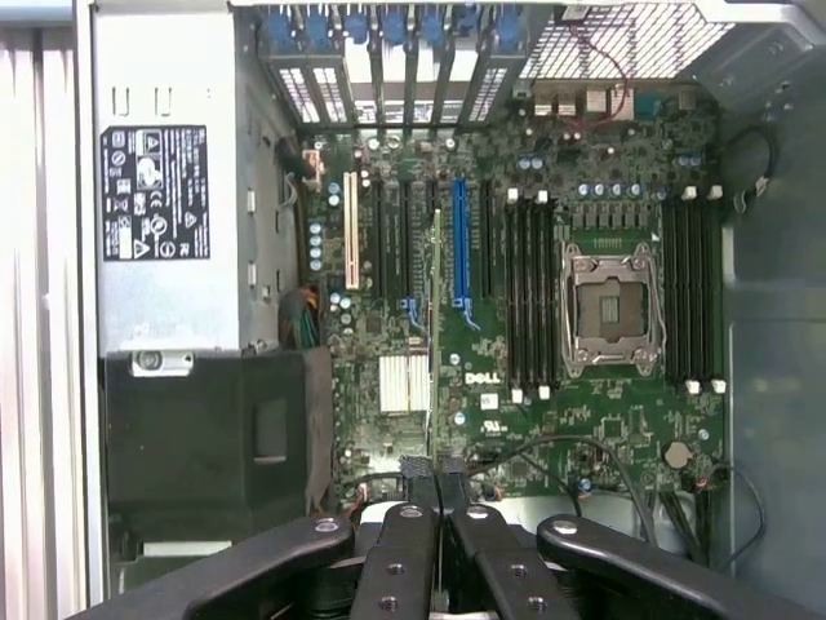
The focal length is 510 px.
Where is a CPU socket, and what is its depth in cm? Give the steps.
Location: (612, 310)
Edge pixels: (611, 256), (613, 365)
Size in the image = sqrt((613 - 611)**2 + (365 - 256)**2) = 109 px
Real size ~ 8.3 cm
Distance = focal length * real size / size in the image = 510 * 8.3 / 109 = 38.8 cm
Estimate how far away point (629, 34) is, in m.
0.297
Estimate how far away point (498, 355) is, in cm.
39.1
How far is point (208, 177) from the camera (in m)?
0.241
